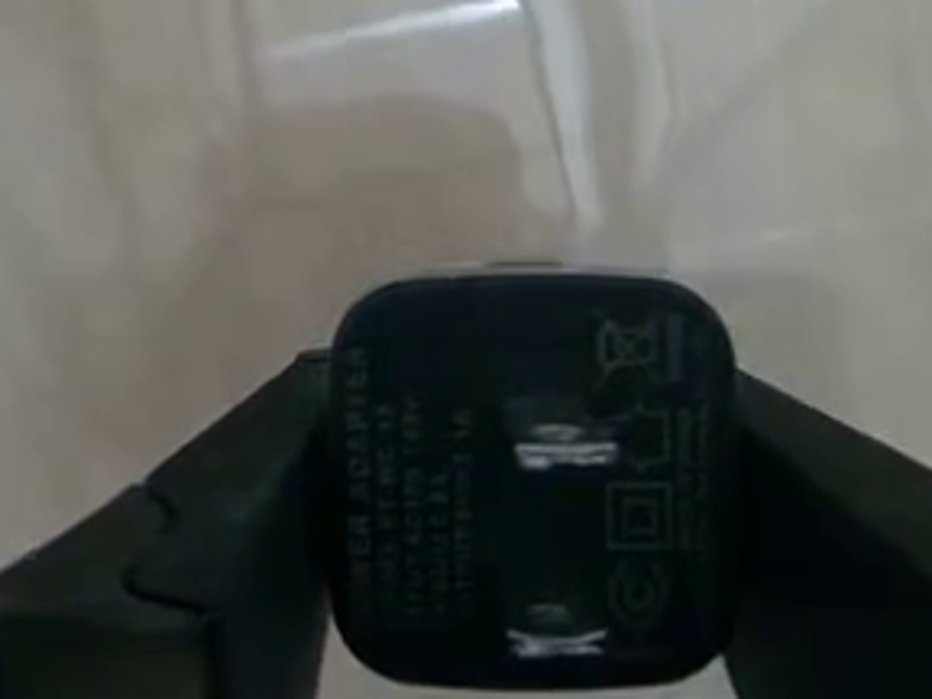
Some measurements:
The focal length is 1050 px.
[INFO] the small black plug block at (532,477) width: 1.2 in
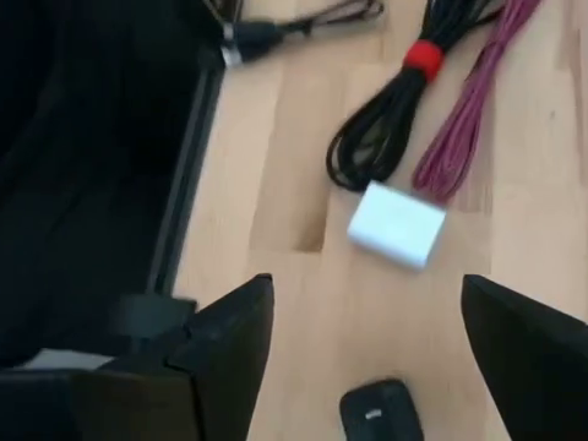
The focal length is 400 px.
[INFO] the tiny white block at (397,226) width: 1.7 in
